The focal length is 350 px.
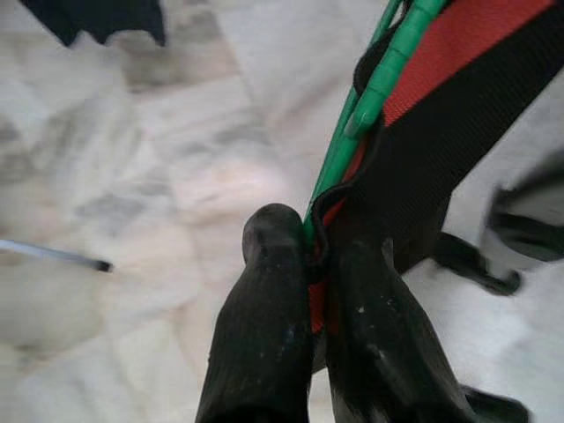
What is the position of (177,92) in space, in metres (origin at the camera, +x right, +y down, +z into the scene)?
(-0.299, -0.327, 0.952)

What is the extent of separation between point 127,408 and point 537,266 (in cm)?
84.7

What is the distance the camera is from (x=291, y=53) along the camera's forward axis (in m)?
0.935

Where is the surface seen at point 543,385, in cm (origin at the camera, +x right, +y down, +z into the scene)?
(47.9, 32.4, 66.3)

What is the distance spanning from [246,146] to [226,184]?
11.0 centimetres

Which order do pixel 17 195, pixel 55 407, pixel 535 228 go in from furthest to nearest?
pixel 17 195 → pixel 55 407 → pixel 535 228

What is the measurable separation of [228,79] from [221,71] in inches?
1.33

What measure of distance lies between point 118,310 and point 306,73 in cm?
75.5

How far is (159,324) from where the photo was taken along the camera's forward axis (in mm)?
815

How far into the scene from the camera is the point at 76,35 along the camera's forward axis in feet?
3.081

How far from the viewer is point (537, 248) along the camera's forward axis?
1.350ft

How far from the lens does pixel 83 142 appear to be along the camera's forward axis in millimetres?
955

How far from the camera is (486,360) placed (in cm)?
68.4

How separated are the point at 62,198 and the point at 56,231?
0.088 m

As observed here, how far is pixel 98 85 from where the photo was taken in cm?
100.0

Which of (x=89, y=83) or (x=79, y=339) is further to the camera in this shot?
(x=89, y=83)

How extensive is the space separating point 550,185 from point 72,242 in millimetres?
977

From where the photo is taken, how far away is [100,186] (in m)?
0.913

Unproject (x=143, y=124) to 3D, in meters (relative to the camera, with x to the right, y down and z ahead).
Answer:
(-0.390, -0.239, 0.943)

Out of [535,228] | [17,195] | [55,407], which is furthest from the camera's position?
[17,195]

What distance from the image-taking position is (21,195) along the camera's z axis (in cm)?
94.0

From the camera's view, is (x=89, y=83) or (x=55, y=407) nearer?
(x=55, y=407)
